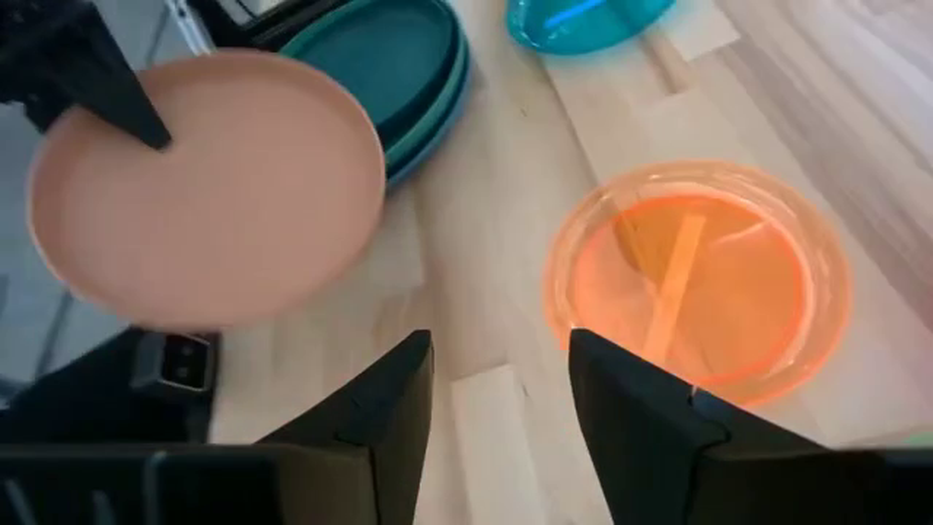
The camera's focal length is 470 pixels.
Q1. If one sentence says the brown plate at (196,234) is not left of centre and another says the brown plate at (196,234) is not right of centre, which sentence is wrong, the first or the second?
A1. The first

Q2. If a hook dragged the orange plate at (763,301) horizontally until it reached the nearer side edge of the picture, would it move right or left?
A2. Right

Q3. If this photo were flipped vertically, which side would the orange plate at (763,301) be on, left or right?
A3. Right

